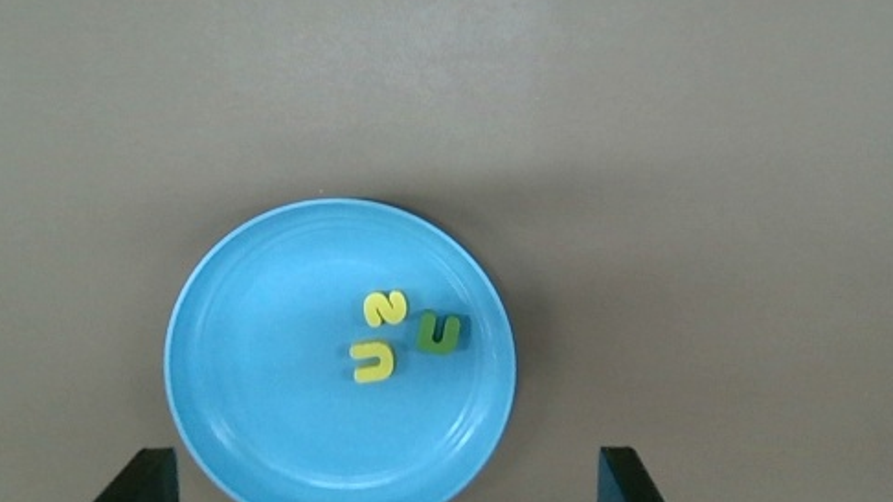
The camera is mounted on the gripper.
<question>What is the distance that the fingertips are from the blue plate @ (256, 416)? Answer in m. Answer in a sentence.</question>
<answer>I estimate 0.283 m.</answer>
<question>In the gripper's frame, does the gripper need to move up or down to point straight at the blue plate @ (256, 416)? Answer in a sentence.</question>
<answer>You'd move down.</answer>
